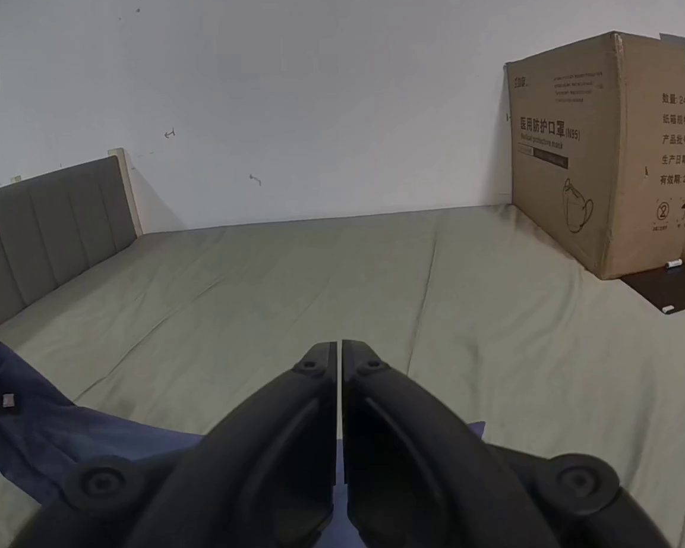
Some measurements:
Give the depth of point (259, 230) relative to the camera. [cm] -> 114.2
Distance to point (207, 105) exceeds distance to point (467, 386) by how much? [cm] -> 62.9
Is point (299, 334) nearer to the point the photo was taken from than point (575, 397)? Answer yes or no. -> no
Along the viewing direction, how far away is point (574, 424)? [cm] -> 32.8
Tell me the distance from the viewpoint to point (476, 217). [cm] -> 102.2
